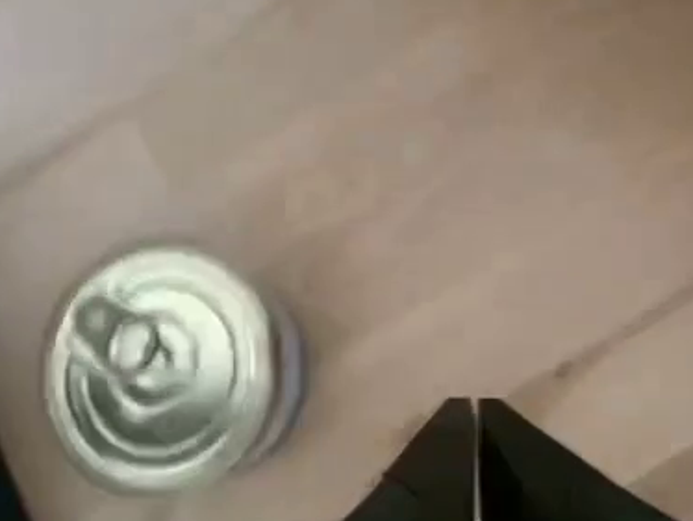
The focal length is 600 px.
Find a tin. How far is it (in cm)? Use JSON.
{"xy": [163, 369], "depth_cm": 22.0}
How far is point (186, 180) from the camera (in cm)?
26.9
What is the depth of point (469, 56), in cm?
24.8
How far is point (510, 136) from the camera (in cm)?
24.0
